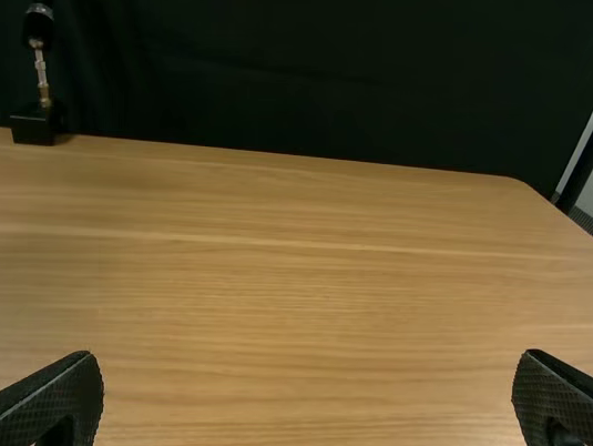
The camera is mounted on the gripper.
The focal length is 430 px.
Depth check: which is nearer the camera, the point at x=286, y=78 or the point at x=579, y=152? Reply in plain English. The point at x=286, y=78, it seems.
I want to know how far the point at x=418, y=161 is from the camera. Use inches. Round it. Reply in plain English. About 29 inches.
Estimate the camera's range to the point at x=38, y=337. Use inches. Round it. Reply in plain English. I'd estimate 11 inches.
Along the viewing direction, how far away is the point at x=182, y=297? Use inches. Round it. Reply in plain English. The camera is 13 inches from the point at x=182, y=297.
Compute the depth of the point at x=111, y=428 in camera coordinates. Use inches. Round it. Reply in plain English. It's roughly 9 inches from the lens.
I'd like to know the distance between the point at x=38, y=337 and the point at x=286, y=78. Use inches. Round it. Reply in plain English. 20 inches
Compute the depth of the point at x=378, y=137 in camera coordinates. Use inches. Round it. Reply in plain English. Approximately 28 inches.
